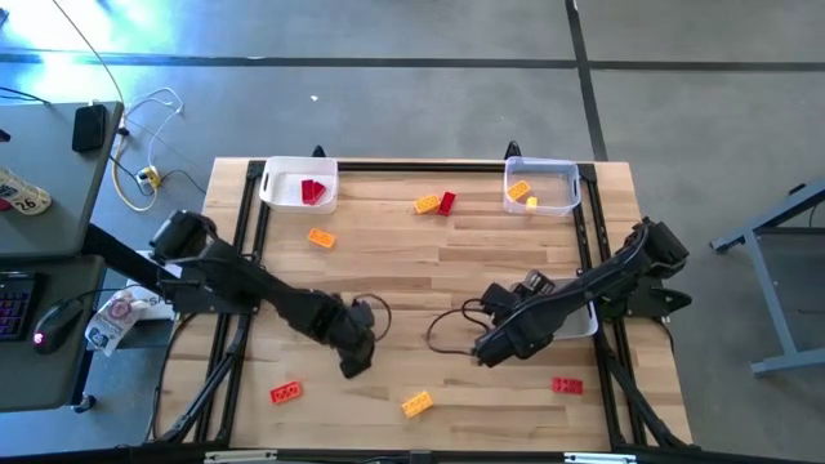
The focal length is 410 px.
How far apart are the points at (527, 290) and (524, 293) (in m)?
0.009
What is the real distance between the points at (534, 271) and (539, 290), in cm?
3.9
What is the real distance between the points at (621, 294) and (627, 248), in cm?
29.4
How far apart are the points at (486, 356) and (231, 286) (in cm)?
55.9
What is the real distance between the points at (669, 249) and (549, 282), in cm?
21.9
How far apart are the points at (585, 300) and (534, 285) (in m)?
0.177
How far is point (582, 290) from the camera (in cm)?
63.6
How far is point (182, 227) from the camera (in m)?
0.670
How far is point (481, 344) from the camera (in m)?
0.713
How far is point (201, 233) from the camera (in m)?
0.696
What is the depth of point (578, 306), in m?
0.633
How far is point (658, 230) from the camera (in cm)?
66.7
